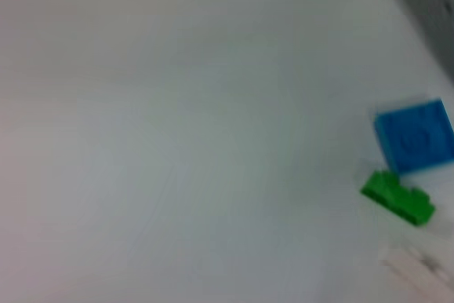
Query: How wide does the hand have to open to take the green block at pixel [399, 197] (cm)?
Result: 1.4 cm
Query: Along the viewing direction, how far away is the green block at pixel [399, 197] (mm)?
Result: 221 mm
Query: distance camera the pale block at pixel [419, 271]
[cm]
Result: 22.2 cm
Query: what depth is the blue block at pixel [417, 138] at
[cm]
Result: 23.5 cm
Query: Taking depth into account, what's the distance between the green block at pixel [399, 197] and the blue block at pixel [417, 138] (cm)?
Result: 3.4 cm
